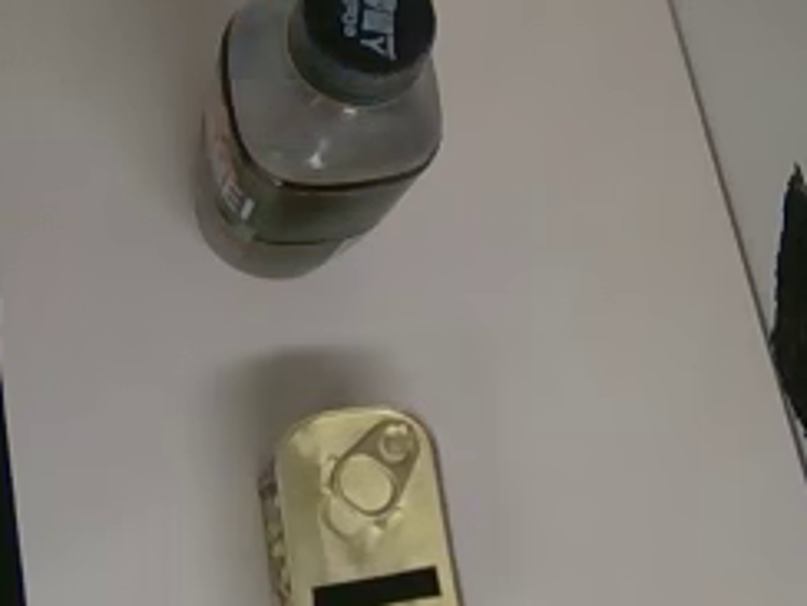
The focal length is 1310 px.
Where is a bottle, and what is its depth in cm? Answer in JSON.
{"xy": [329, 97], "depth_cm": 37.0}
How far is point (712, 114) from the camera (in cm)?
57.4
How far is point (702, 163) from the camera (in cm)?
56.7
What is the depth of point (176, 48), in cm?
52.1
